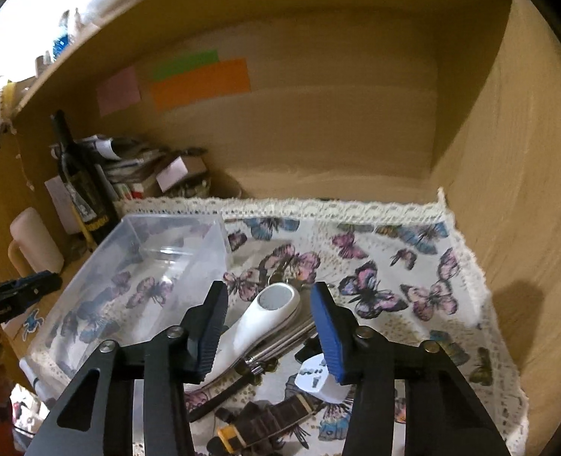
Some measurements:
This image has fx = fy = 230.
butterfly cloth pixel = (405, 283)
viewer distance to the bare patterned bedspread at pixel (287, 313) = No bare patterned bedspread in view.
